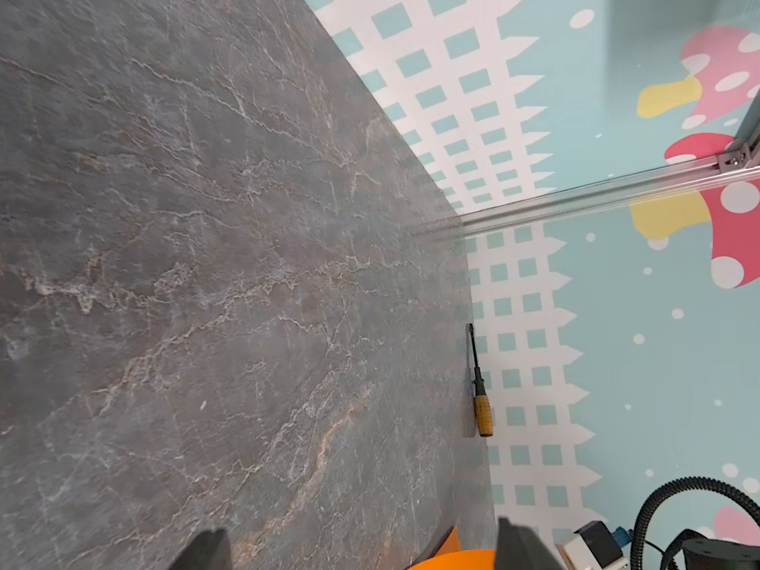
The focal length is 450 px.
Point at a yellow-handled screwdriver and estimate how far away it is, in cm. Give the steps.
Position in the image: (481, 397)
Endpoints: (470, 323), (487, 436)
Span in the image = √((487 − 470)² + (436 − 323)²) = 114 px
Physical span ≈ 16.3 cm
Distance = focal length × physical span ÷ span in the image = 450 × 16.3 ÷ 114 = 64.3 cm
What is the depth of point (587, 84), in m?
0.52
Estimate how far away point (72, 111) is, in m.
0.16
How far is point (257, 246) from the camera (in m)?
0.24
